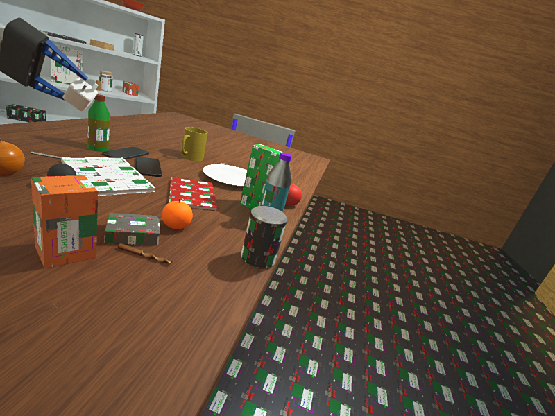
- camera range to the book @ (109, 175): 83cm.
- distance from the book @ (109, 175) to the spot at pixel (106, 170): 3cm.
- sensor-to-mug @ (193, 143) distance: 113cm.
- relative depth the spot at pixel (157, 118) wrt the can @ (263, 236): 104cm.
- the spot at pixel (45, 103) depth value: 206cm.
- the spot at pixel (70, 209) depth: 48cm.
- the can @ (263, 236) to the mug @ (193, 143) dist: 66cm.
